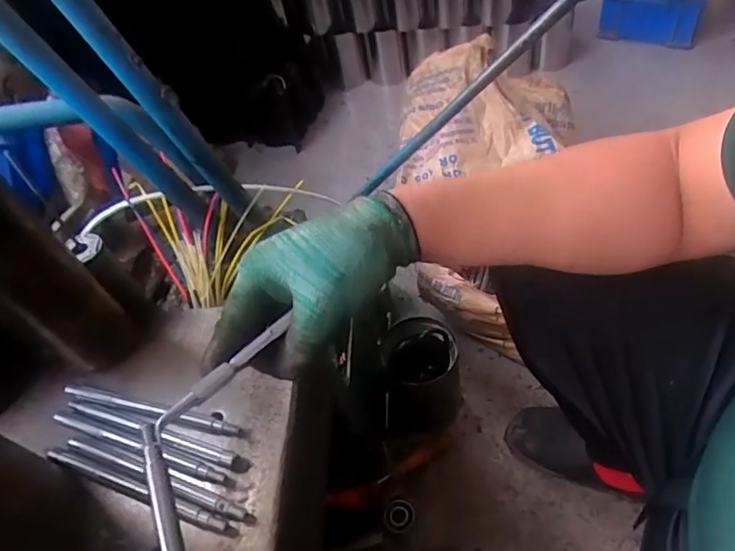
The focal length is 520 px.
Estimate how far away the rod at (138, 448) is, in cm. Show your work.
Opposite edges: (59, 412), (244, 520)
Actual size ≈ 16.8 cm
Size in the image = √((244 - 59)² + (520 - 412)²) = 214 px
Depth = focal length × actual size / size in the image = 520 × 16.8 / 214 = 40.8 cm
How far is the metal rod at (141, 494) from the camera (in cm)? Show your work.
Opposite edges: (52, 449), (235, 535)
Actual size ≈ 15.1 cm
Size in the image = √((235 - 52)² + (535 - 449)²) = 202 px
Depth = focal length × actual size / size in the image = 520 × 15.1 / 202 = 38.9 cm
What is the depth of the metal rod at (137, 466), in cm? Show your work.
Opposite edges: (86, 440), (252, 520)
Actual size ≈ 14.2 cm
Size in the image = √((252 - 86)² + (520 - 440)²) = 184 px
Depth = focal length × actual size / size in the image = 520 × 14.2 / 184 = 40.1 cm
